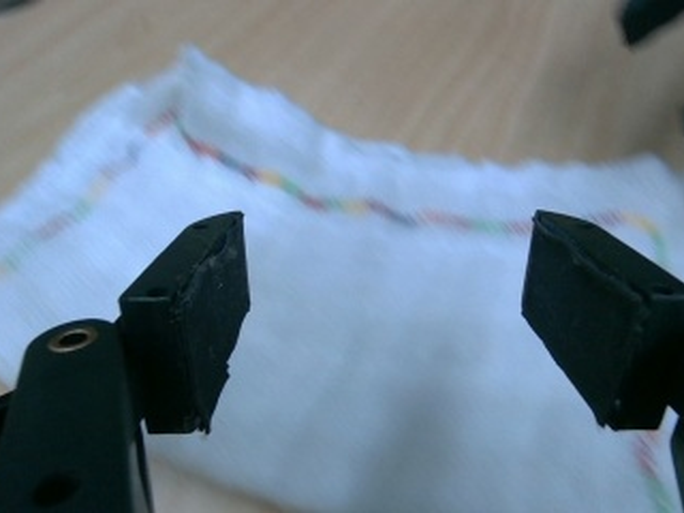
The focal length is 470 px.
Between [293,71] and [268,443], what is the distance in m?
0.177

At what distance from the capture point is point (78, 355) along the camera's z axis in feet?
0.222

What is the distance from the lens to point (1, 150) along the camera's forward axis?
21.4cm

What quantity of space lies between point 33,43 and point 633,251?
30.2cm

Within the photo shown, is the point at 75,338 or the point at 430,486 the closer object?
the point at 75,338

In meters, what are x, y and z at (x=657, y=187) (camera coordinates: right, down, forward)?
(0.134, -0.030, 0.191)

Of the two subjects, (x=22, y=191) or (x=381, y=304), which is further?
(x=22, y=191)

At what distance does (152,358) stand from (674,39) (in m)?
0.299

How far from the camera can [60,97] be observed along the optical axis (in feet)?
0.761

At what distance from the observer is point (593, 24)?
0.251 m

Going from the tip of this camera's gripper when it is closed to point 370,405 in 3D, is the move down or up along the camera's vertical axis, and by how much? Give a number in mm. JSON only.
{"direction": "down", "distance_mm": 46}

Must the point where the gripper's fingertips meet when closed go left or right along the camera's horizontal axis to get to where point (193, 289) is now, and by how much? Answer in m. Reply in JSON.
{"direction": "left", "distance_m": 0.038}

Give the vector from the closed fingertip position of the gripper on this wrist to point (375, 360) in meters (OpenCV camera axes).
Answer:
(-0.002, 0.033, 0.045)

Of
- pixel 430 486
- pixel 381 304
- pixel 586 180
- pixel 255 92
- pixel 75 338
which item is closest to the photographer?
pixel 75 338

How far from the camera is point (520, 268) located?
0.173 metres

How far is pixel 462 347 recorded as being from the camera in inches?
6.23

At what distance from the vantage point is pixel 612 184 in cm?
19.3

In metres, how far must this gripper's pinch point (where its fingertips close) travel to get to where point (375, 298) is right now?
0.057

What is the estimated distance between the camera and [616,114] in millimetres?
214

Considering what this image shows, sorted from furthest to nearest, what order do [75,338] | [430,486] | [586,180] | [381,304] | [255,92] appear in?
[255,92]
[586,180]
[381,304]
[430,486]
[75,338]

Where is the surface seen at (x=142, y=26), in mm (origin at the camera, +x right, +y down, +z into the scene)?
(-110, -127, 259)

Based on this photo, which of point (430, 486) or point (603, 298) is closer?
point (603, 298)

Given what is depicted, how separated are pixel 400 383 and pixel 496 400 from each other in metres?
0.031

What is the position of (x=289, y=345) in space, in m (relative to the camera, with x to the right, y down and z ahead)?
(-0.018, 0.030, 0.159)

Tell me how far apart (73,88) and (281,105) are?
10.6 cm

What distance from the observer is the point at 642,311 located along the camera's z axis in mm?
69

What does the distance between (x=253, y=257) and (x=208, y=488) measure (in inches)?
3.14
